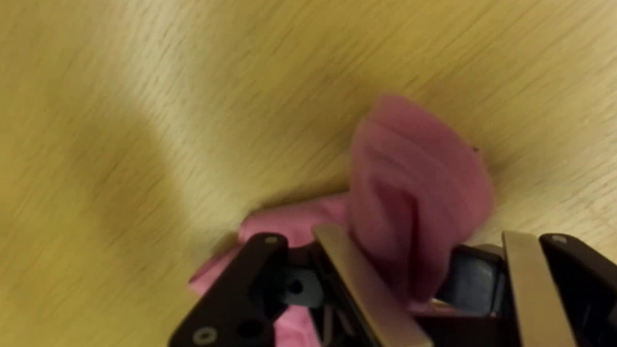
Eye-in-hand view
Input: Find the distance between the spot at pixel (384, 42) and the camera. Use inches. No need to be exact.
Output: 6
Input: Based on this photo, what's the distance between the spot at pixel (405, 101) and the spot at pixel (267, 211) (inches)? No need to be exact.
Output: 3
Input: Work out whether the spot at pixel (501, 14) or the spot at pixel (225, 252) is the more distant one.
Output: spot at pixel (225, 252)
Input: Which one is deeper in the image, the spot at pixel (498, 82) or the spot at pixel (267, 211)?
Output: spot at pixel (267, 211)
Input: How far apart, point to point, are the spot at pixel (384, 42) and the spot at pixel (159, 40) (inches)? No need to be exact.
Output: 4
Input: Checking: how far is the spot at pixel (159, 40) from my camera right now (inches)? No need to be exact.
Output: 6
